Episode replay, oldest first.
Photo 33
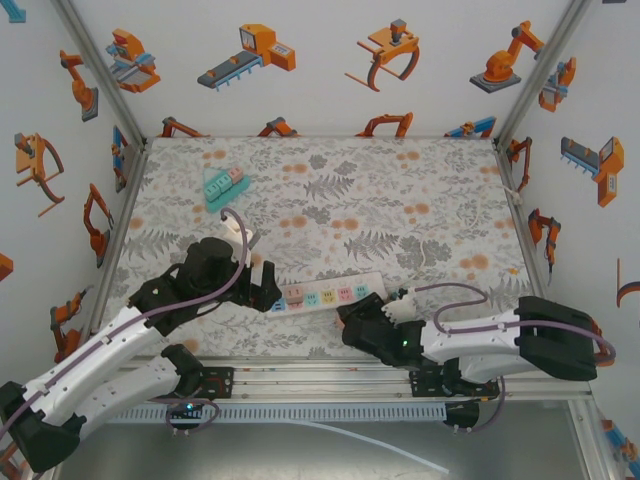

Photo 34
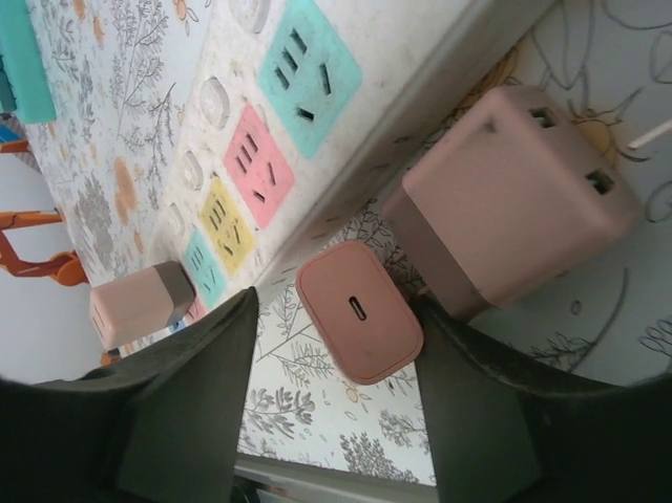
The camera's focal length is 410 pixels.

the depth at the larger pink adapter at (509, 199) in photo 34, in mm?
86 mm, roughly.
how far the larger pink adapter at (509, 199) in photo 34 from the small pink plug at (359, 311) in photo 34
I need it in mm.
~55 mm
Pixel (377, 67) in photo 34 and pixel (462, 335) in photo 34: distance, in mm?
They're about 67 mm apart.
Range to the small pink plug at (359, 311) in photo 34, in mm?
I'd say 122 mm.
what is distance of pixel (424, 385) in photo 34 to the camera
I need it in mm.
About 130 mm from the camera.
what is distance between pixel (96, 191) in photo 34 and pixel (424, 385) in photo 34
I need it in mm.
Roughly 434 mm.
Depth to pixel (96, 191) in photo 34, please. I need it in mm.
I'd say 439 mm.
